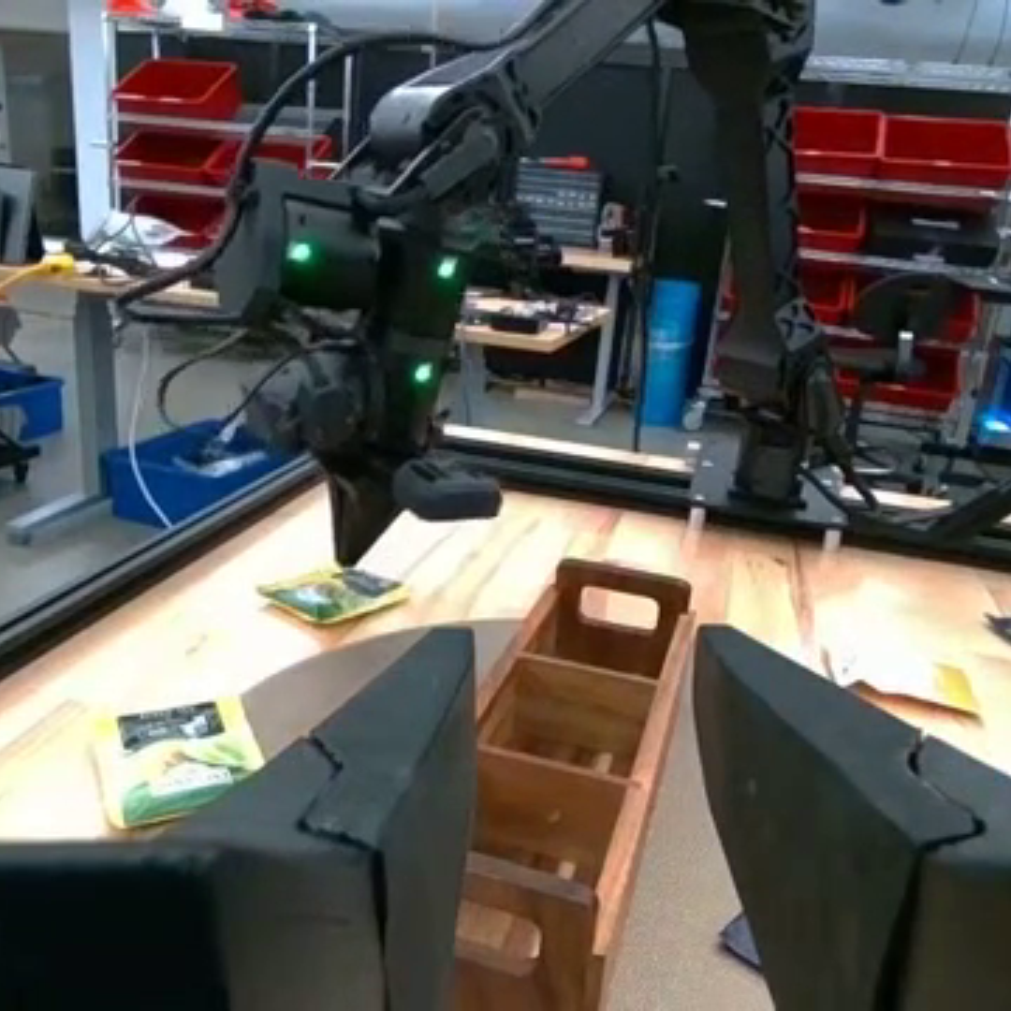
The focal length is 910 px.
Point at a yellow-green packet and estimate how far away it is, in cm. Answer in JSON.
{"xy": [172, 754], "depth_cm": 38.9}
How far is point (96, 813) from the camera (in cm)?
35.7
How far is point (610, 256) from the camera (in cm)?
380.3
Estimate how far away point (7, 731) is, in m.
0.402
